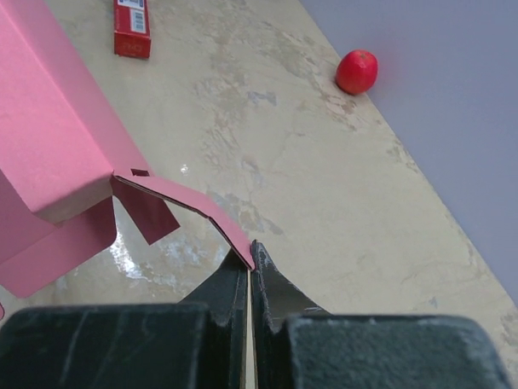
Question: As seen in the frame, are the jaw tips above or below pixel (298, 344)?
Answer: above

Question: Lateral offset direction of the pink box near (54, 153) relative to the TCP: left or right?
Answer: left

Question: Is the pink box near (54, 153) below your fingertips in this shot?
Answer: no

